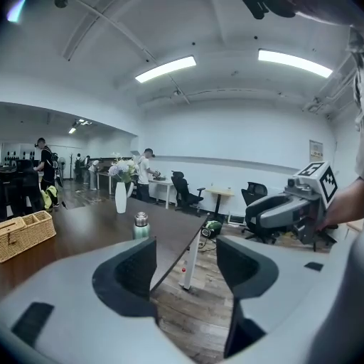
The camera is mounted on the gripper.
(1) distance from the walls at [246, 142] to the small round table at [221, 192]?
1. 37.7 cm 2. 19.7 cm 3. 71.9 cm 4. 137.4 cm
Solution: 4.
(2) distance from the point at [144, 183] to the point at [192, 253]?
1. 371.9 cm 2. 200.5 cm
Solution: 2.
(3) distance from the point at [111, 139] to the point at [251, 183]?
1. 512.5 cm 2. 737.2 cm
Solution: 1.
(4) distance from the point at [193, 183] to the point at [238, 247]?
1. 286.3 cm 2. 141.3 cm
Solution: 1.
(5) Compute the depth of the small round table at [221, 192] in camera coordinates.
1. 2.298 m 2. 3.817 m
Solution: 1.
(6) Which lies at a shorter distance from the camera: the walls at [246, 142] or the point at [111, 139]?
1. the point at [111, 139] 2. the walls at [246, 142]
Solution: 2.
